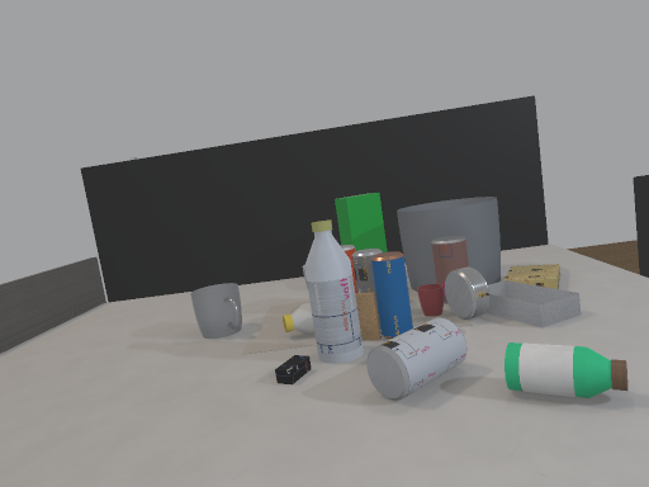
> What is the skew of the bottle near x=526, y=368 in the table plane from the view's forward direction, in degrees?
56
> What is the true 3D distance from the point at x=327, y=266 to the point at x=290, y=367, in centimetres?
14.8
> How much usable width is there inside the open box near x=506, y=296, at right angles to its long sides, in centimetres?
7.9
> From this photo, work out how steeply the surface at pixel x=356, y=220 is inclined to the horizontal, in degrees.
89
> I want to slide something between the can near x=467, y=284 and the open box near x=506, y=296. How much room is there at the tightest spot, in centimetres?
1.7
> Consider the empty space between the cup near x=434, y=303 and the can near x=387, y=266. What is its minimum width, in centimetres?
6.4
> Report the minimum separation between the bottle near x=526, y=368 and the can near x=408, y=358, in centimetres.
6.0
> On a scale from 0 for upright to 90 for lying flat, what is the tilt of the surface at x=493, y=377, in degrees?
90
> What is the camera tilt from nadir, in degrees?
83
